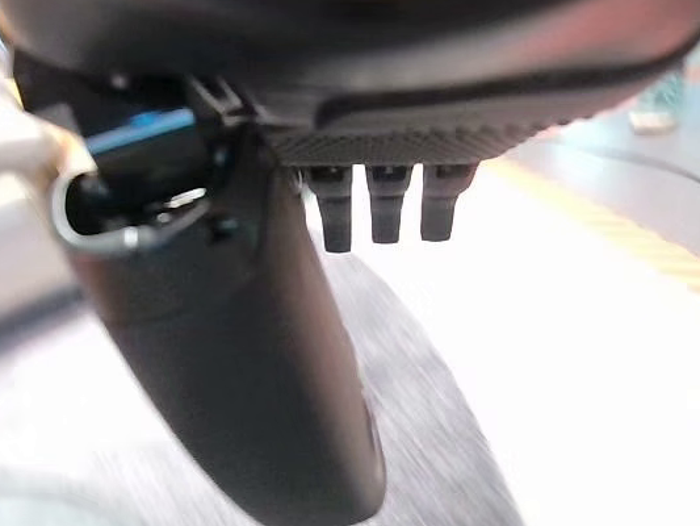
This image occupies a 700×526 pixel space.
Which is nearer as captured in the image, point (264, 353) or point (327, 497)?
point (264, 353)

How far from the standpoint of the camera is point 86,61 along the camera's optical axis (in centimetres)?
4.8

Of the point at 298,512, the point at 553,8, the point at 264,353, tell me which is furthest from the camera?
the point at 298,512

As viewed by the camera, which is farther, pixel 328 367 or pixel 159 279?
pixel 328 367

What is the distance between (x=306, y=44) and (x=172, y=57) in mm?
16

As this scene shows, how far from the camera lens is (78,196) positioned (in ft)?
0.176

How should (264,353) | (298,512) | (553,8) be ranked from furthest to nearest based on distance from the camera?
(298,512) → (264,353) → (553,8)

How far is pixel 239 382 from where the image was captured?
0.213 feet

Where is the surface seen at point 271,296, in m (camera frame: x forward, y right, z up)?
(0.061, -0.012, -0.005)

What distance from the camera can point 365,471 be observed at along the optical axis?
0.314ft

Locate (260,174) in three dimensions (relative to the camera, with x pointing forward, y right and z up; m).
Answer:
(0.057, -0.013, 0.013)

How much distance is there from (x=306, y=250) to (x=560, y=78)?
4.3cm

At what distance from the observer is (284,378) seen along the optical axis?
6.8 cm

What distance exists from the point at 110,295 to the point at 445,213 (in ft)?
0.350

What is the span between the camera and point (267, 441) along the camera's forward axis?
7.5 cm

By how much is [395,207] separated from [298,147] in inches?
3.07

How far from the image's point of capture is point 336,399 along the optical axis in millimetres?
81

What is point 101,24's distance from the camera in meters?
0.044

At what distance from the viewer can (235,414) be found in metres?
0.068

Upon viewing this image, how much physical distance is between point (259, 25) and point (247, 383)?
0.051 m

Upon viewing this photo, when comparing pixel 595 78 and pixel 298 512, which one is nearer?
pixel 595 78

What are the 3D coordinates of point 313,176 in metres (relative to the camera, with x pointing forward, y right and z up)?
(0.114, -0.010, 0.024)
